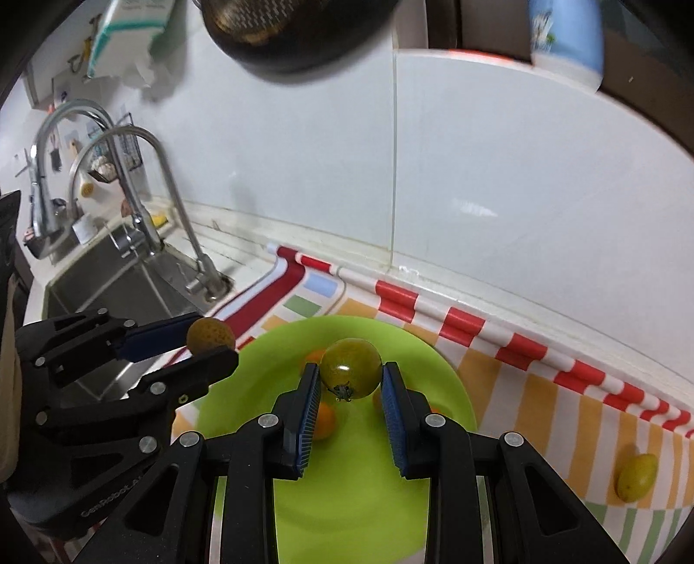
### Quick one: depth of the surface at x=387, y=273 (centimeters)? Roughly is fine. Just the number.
26

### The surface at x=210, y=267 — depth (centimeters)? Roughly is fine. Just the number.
32

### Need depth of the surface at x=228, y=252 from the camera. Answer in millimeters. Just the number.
391

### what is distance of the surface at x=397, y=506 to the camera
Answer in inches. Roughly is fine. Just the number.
6

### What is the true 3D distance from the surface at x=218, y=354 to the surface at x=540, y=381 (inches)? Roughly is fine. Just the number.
11

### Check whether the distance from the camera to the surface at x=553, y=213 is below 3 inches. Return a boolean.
False

